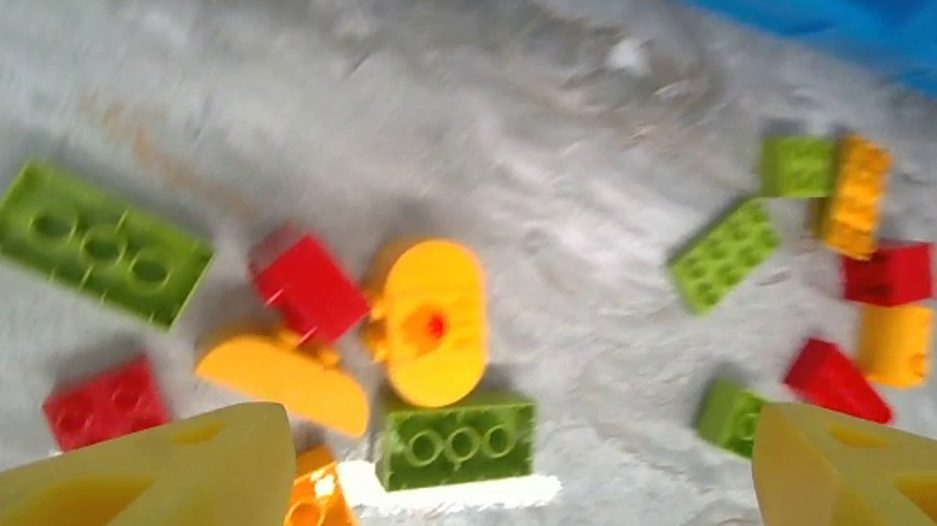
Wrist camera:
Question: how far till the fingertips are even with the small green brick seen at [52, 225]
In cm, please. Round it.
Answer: Approx. 12 cm.

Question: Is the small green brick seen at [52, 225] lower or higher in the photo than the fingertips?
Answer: Higher.

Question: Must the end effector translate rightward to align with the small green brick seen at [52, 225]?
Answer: No.

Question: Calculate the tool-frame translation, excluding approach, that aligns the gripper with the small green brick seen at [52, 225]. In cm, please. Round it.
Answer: Left by 15 cm / down by 3 cm.

